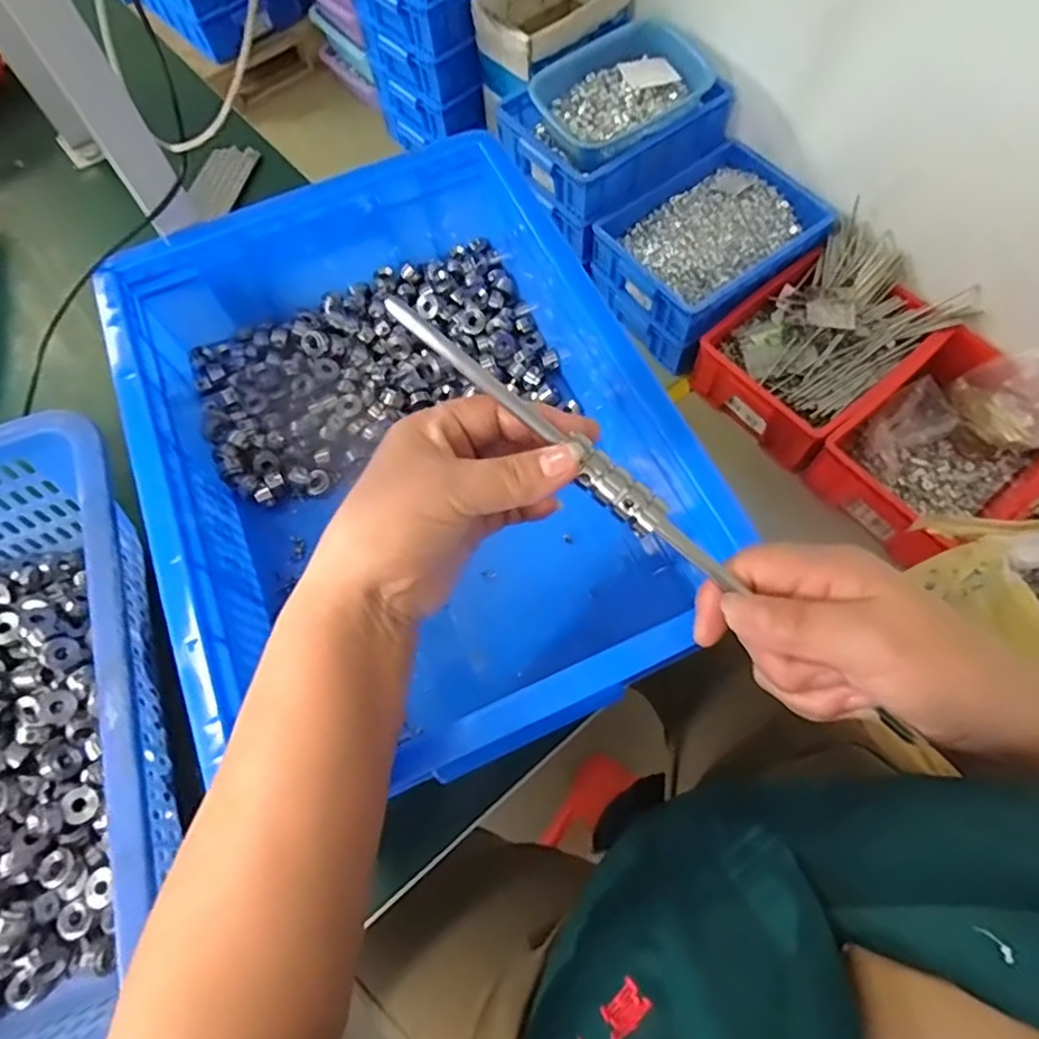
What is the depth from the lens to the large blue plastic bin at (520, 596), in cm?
43.7
